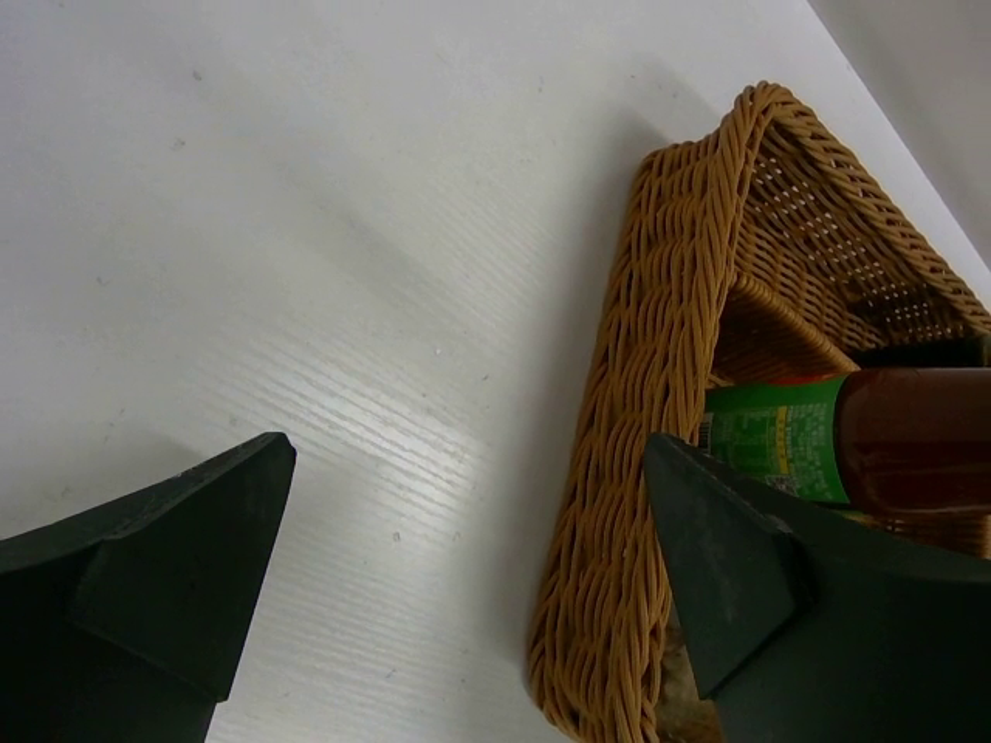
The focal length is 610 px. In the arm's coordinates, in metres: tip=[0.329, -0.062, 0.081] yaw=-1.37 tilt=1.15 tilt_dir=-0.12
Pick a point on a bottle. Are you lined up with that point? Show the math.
Bottle: at (886, 441)
Going straight down, the gripper lands at: (355, 457)
Error right in the image ≈ 0.135 m
Error up in the image ≈ 0.003 m
Image right, in the arm's axes = (cos(yaw), sin(yaw)) = (cos(-1.37), sin(-1.37)) = (0.199, -0.980)
Image up, in the arm's axes = (-sin(yaw), cos(yaw)) = (0.980, 0.199)
Move = error right · image right + error up · image up = 0.135 · (0.199, -0.980) + 0.003 · (0.980, 0.199) = (0.030, -0.132) m
New position = tip + move = (0.329, -0.062) + (0.030, -0.132) = (0.359, -0.194) m
Distance to move = √(0.030² + (-0.132)²) = 0.135 m
Lined up (within 0.02 m)? 0.135 ≥ 0.02, so no
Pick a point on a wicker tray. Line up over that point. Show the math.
Wicker tray: at (768, 262)
Going straight down, the gripper lands at: (355, 457)
Error right in the image ≈ 0.234 m
Error up in the image ≈ 0.112 m
Image right, in the arm's axes = (cos(yaw), sin(yaw)) = (cos(-1.37), sin(-1.37)) = (0.199, -0.980)
Image up, in the arm's axes = (-sin(yaw), cos(yaw)) = (0.980, 0.199)
Move = error right · image right + error up · image up = 0.234 · (0.199, -0.980) + 0.112 · (0.980, 0.199) = (0.156, -0.207) m
New position = tip + move = (0.329, -0.062) + (0.156, -0.207) = (0.485, -0.269) m
Distance to move = √(0.156² + (-0.207)²) = 0.259 m
Already lined up (within 0.02 m)? 0.259 ≥ 0.02, so no
